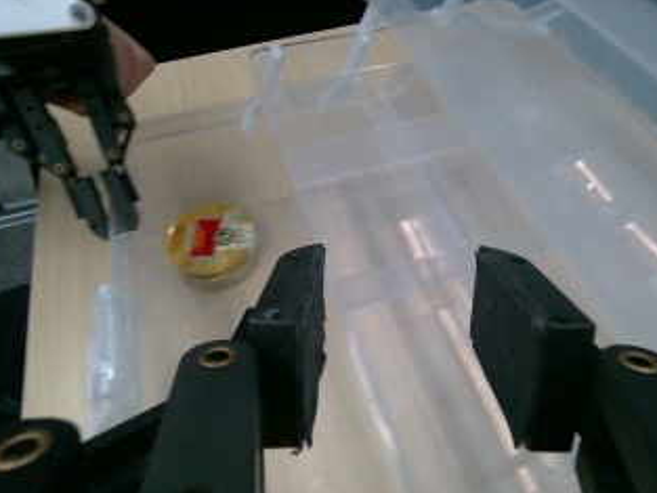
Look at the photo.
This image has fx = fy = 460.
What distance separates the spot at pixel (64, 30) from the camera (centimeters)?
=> approx. 22.1 centimeters
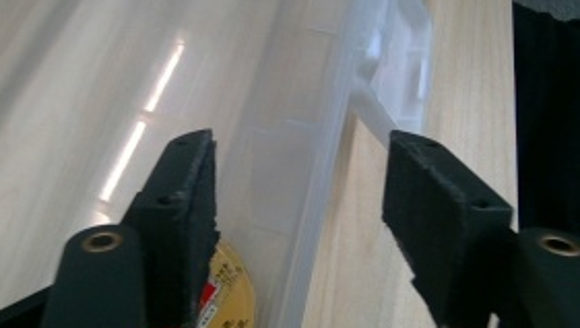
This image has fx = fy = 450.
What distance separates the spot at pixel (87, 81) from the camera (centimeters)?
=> approx. 23.2 centimeters
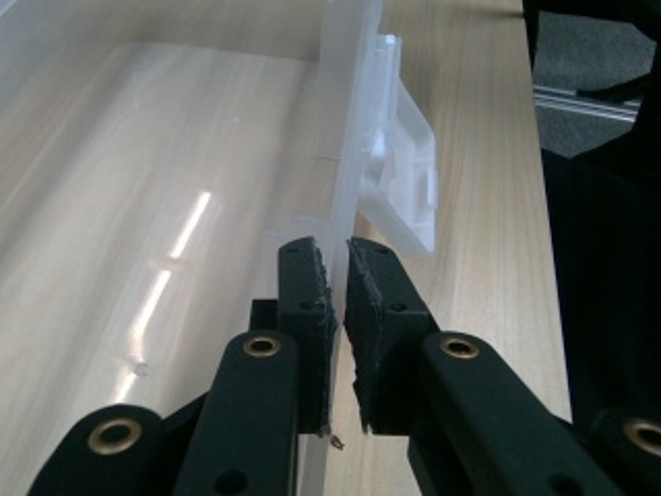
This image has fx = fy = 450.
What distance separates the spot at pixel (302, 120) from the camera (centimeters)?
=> approx. 28.0 centimeters
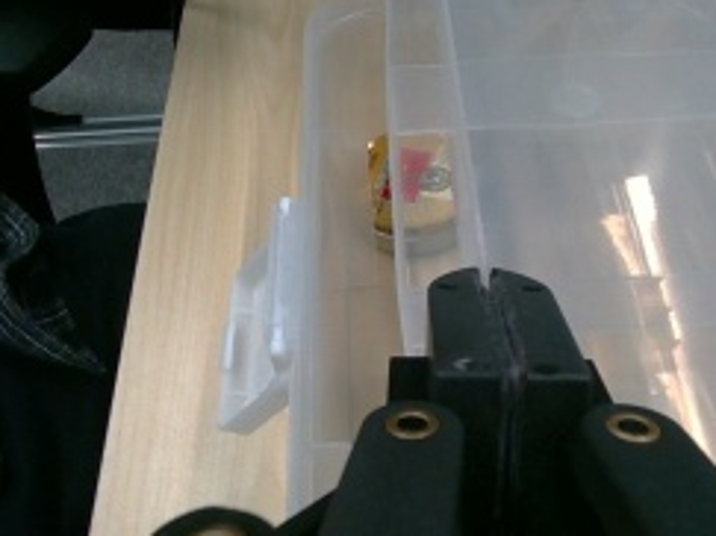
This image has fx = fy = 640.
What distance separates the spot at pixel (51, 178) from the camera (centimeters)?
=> approx. 138.0 centimeters
